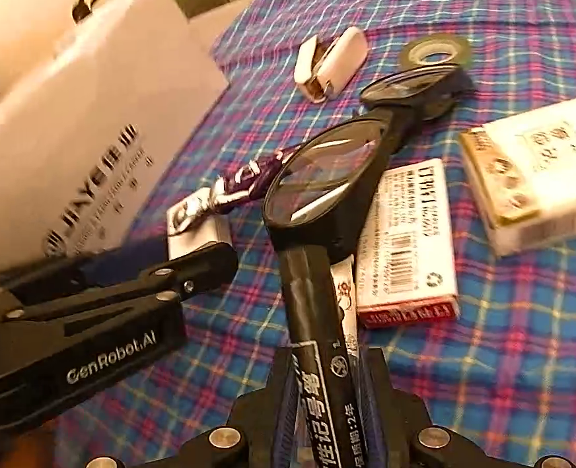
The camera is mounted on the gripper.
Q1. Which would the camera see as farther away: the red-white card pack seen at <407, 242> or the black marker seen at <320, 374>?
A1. The red-white card pack.

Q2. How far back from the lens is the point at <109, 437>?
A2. Approximately 17.5 cm.

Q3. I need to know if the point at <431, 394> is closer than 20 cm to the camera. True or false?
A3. True.

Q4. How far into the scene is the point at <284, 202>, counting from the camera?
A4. Approximately 16.0 cm.

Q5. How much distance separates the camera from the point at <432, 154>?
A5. Approximately 18.7 cm.

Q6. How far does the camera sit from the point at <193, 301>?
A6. Approximately 20.1 cm.

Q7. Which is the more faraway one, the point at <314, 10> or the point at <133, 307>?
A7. The point at <314, 10>.

